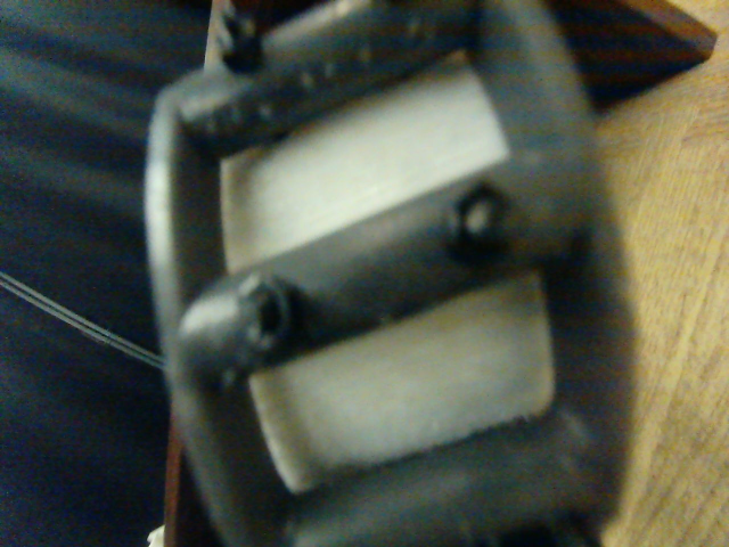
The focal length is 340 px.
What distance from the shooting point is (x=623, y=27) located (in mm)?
140

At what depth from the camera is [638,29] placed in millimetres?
138

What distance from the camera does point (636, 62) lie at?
15.6 cm
